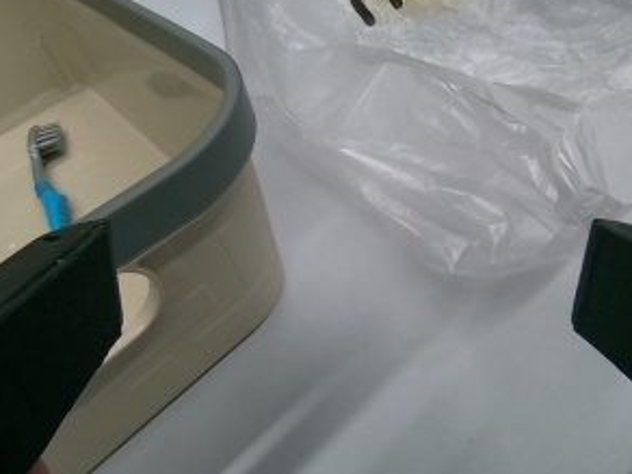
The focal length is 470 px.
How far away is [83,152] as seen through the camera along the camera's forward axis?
266 millimetres

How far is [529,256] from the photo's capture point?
166mm

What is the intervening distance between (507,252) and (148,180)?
12.1 centimetres

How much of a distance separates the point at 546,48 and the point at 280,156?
0.495 ft

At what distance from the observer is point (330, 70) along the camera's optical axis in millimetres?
266

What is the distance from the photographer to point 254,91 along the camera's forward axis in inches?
10.68

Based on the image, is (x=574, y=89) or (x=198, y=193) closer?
(x=198, y=193)

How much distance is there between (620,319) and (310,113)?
192 millimetres

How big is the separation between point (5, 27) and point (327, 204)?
23.7cm

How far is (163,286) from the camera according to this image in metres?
0.13

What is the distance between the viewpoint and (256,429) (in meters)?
0.16

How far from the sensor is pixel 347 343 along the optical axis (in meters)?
0.17

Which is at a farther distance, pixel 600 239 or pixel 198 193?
pixel 198 193

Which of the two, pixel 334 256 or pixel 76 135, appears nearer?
pixel 334 256

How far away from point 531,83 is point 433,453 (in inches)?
7.15

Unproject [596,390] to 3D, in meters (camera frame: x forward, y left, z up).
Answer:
(0.145, -0.086, -0.047)

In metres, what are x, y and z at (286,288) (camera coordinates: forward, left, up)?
(0.188, 0.012, -0.021)

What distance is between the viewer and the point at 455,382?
6.08 inches

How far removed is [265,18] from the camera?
1.028 feet

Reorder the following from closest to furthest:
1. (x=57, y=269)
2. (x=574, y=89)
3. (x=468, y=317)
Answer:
(x=57, y=269)
(x=468, y=317)
(x=574, y=89)

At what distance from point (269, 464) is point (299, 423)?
1.6 cm

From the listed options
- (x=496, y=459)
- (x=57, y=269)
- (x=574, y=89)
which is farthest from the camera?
(x=574, y=89)

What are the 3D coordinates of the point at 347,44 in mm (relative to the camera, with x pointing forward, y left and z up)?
(278, -19, 115)
